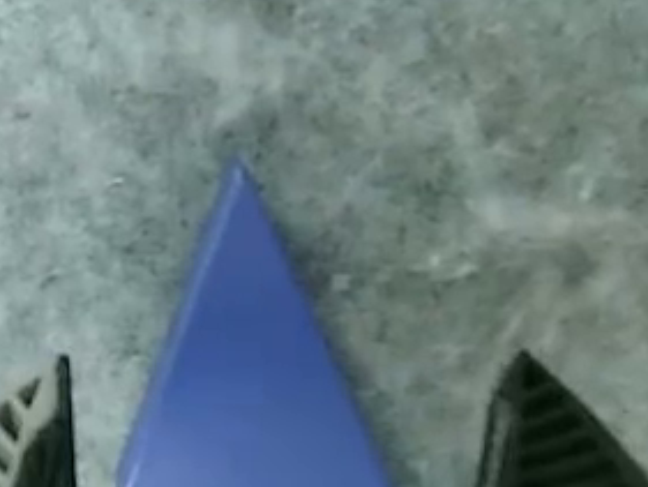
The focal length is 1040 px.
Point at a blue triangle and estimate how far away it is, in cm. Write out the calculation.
Location: (247, 441)
Edge pixels: (118, 473), (341, 372)
Apparent span = √((341 - 118)² + (473 - 372)²) = 245 px
Physical span ≈ 3.4 cm
Depth = focal length × physical span / apparent span = 1040 × 3.4 / 245 = 14.4 cm
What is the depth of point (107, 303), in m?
0.147
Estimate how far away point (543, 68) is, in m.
0.143
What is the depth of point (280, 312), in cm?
14.0
